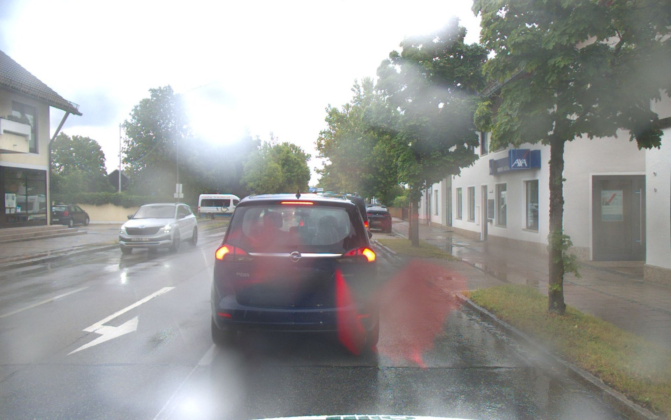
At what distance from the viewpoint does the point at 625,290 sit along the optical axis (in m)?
10.2

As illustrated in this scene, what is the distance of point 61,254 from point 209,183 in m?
30.9

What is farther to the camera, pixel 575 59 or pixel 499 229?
pixel 499 229

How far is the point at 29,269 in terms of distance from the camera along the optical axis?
1472 centimetres

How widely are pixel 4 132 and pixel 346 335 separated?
22279mm

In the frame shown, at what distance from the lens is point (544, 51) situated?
251 inches

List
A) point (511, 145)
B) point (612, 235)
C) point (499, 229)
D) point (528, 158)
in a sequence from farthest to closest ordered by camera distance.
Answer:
point (499, 229), point (612, 235), point (528, 158), point (511, 145)

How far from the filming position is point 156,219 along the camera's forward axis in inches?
770

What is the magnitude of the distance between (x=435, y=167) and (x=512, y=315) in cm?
1238

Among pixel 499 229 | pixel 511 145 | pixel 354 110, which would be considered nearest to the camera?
pixel 511 145

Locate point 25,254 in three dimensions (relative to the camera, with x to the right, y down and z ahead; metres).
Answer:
(-9.98, 1.46, 17.85)

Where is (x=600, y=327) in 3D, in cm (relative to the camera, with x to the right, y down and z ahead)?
(312, 138, 678)

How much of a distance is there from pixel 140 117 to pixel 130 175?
4.98m

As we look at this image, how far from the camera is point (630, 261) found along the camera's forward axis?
50.7ft

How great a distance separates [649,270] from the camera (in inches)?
456

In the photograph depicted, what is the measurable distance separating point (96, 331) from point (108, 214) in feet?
121

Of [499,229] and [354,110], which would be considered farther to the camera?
[354,110]

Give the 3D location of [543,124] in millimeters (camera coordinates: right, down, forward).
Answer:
(2588, -994, 7201)

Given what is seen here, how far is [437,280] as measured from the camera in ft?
39.2

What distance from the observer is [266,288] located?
17.7ft

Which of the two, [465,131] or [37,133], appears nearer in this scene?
[465,131]

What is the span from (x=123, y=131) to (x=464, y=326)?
4517 centimetres

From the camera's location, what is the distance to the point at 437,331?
19.1m
